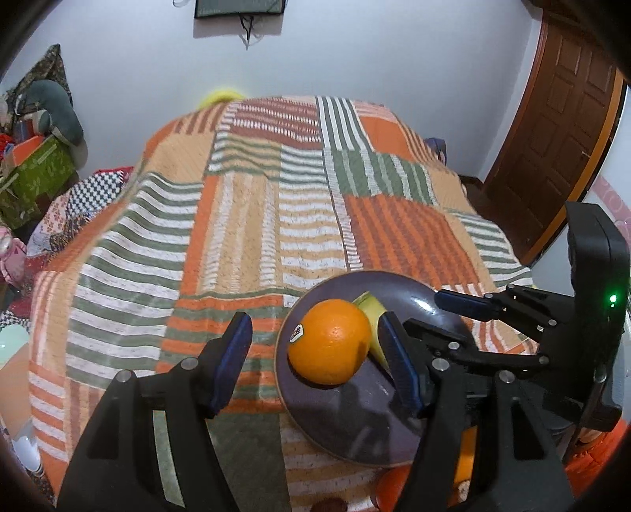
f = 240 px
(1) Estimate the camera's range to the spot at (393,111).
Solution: About 1233 millimetres.
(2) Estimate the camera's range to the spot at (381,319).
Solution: About 113 millimetres.
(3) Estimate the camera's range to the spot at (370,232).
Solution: About 313 millimetres.
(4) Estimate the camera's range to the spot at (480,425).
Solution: About 53 millimetres.
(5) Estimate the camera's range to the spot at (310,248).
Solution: About 280 millimetres.
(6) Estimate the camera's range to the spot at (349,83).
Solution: About 1051 millimetres.
